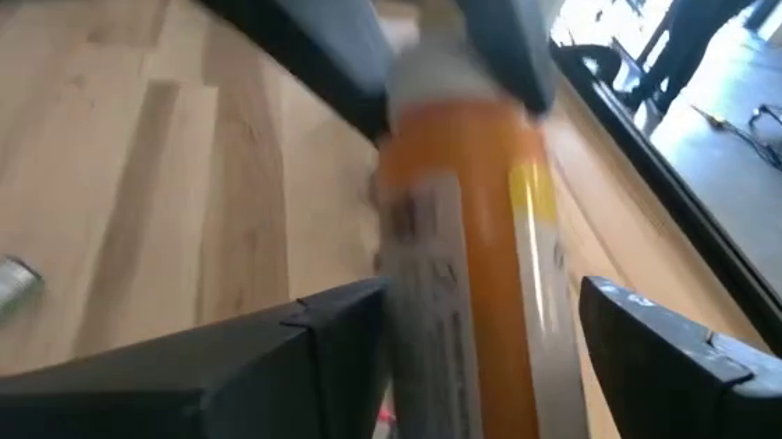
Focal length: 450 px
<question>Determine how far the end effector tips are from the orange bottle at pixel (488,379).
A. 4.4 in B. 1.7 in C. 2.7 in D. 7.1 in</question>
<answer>B.</answer>
